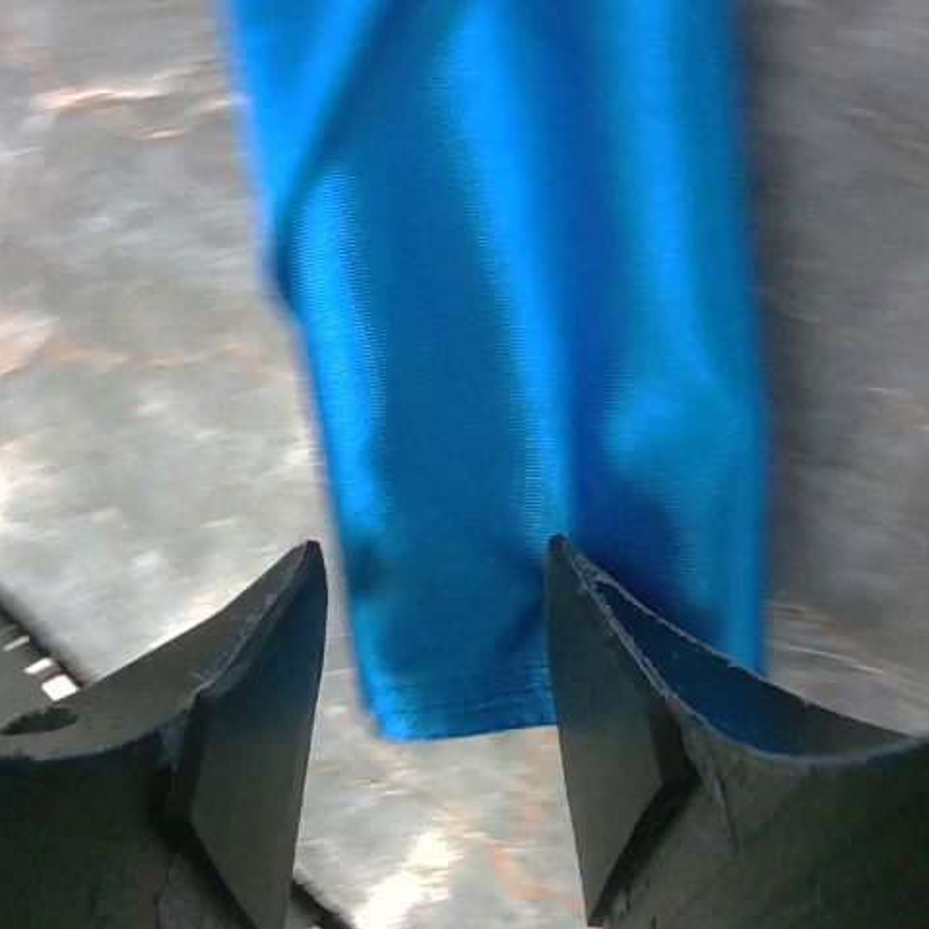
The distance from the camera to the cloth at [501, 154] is 14.0 cm.
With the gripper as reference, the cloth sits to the right.
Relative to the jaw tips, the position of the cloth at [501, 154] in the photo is higher.
